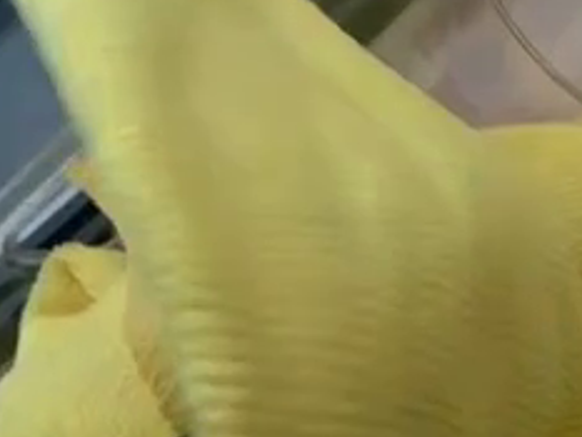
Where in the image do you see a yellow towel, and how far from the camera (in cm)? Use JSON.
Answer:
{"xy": [443, 343], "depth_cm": 9.3}

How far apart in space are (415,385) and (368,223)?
2.0cm

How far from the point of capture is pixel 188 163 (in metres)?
0.09

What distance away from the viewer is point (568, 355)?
116mm

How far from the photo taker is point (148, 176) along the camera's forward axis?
0.09m

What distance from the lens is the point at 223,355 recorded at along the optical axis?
8.0 centimetres

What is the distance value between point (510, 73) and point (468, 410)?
206 millimetres

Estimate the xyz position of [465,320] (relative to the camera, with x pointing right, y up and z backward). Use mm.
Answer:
(21, -13, -97)

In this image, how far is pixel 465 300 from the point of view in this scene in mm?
98

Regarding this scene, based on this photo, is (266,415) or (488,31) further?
(488,31)

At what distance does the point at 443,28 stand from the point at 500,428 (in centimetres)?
21.9

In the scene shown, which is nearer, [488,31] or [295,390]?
[295,390]

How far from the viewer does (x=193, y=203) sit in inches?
3.45

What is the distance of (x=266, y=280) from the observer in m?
0.09

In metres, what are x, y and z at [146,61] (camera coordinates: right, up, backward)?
(-0.016, 0.018, -0.098)

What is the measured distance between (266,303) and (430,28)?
23.2 cm

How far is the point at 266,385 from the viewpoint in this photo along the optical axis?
0.08 m
